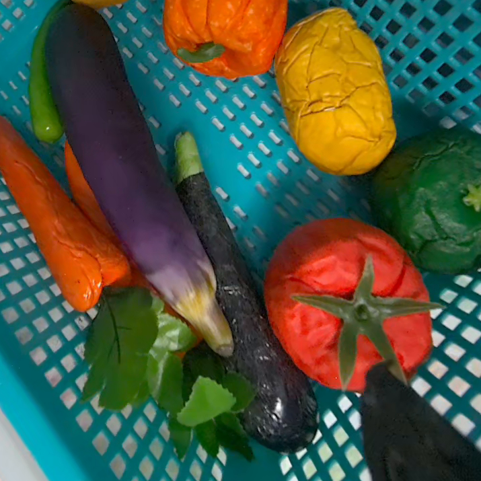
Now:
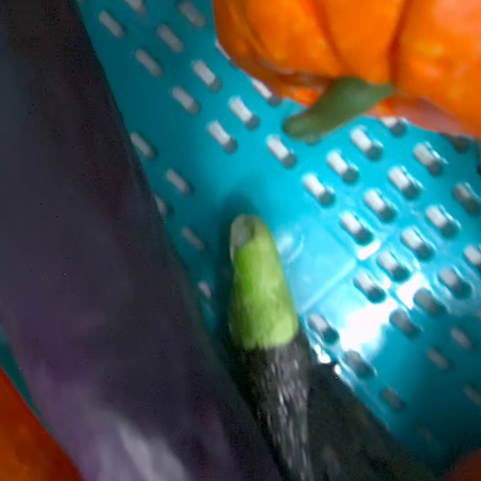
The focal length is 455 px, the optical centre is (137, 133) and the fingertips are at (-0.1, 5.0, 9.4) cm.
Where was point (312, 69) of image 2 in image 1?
[190, 40]
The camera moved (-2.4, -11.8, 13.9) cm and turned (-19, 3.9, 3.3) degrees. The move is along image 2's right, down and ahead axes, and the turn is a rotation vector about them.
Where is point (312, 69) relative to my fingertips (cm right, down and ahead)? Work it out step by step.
Match in image 1: (190, 40)
Lens distortion: small
Corrected for the turn = (190, 40) rotated by (19, -3.9, -3.3) degrees = (153, -137)
Parallax in y = -137 − 69 = -206 px
Pixels from centre = -137 − 133 = -270 px
Depth = (focal length × move down − pixels from centre × move ahead) / parallax = (455 × (-11.8) − (-270) × 13.9) / (-206) = (-5369 − (-3753)) / (-206) = -1616 / (-206) = 7.8 cm
Right of the camera = (x − centre x) × depth / focal length = (312 − 137) × 7.8 / 455 = 3.0 cm
Down from the camera = (y − centre y) × depth / focal length = (69 − 133) × 7.8 / 455 = -1.1 cm
From the fingertips = (right, down, depth) − fingertips = (3.0, -1.1, 7.8) − (-0.1, 5.0, 9.4) = (3.1, -6.1, -1.6) cm
Is that point where the fingertips would close? no
